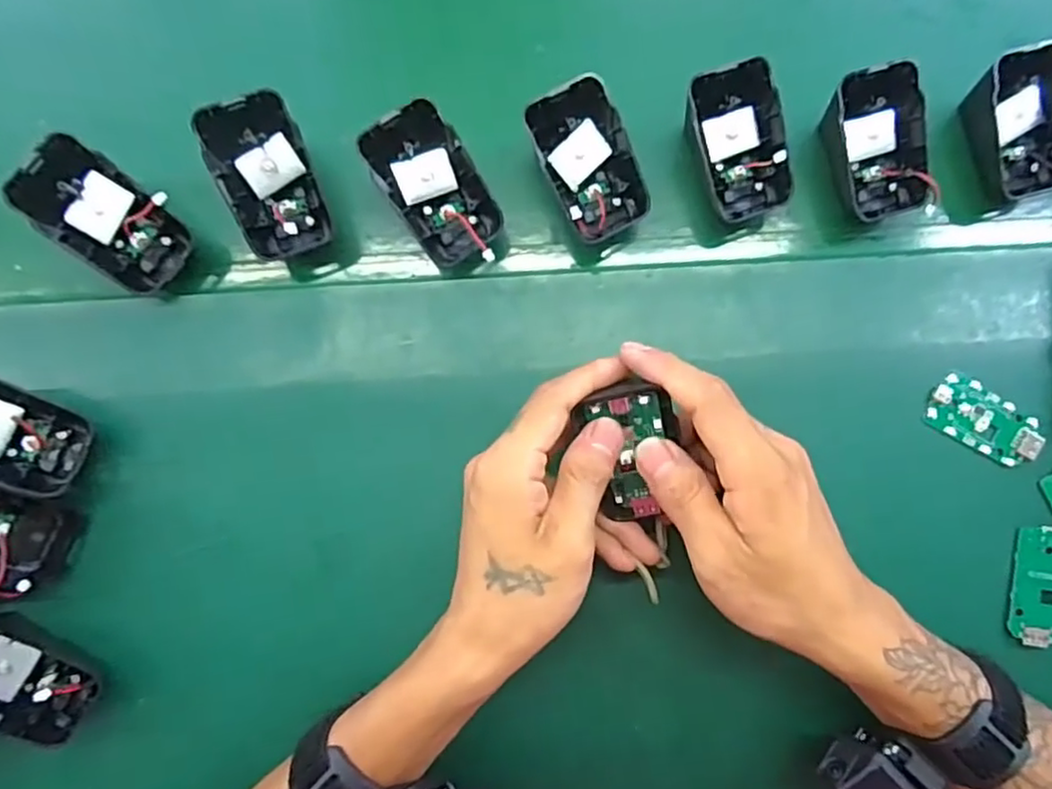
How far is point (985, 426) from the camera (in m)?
0.346
